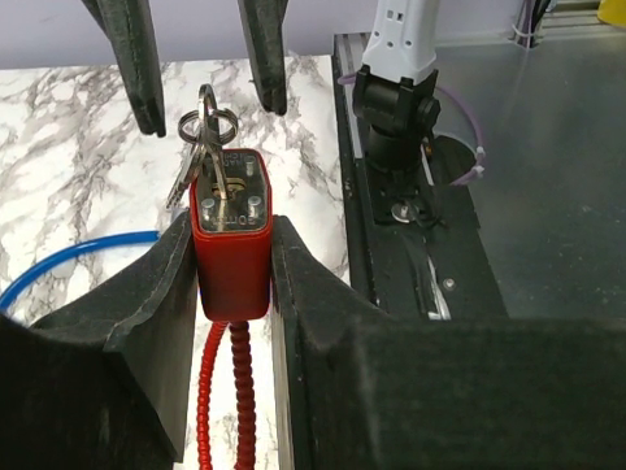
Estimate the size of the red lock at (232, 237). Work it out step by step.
Actual size ~ 4.3 cm
Edges: (228, 149), (237, 321)
Size in the image = sqrt((237 - 228)**2 + (321 - 149)**2) = 172 px
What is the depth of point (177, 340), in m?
0.103
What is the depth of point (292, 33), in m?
0.862
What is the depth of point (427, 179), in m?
0.613
